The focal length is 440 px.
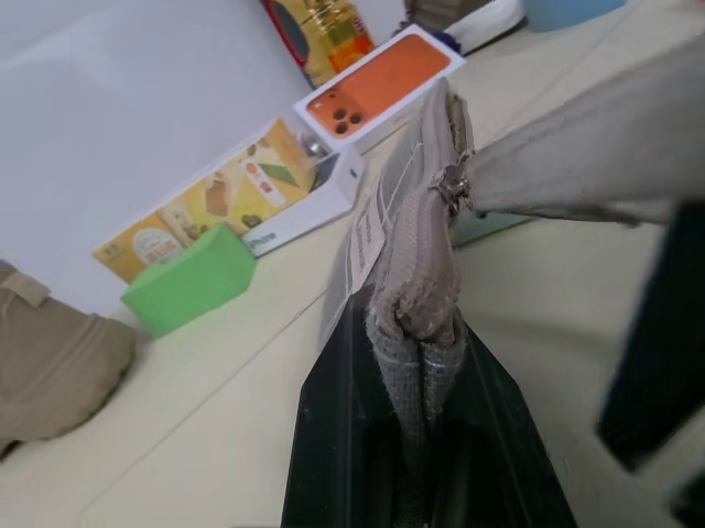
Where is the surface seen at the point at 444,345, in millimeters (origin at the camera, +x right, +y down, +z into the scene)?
(13, 11, 61)

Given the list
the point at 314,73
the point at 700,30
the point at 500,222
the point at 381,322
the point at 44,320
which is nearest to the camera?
the point at 381,322

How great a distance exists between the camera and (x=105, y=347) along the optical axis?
0.341m

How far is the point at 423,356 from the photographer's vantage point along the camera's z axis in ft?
0.200

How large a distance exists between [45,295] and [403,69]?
41.6cm

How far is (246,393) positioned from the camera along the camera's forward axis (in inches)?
9.45

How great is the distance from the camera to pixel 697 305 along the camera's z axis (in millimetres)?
55

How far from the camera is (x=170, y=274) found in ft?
1.192

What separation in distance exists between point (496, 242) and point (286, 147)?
0.227 meters

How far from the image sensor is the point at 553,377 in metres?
0.129

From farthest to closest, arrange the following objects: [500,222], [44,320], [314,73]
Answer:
[314,73]
[44,320]
[500,222]

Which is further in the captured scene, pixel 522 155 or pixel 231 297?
pixel 231 297

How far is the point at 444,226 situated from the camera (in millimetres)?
75

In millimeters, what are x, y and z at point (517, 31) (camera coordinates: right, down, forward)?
(209, -297, 538)

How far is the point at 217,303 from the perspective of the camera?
0.371 metres

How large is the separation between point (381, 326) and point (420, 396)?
0.012 m

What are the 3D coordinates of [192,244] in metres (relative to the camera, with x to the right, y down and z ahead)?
(-0.147, -0.021, 0.403)

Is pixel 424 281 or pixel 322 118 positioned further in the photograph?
pixel 322 118

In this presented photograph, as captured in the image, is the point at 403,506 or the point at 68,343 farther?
the point at 68,343

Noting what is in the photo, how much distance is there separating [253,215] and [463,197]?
322 millimetres

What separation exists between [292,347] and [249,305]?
0.327 feet

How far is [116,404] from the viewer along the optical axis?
32.9 centimetres
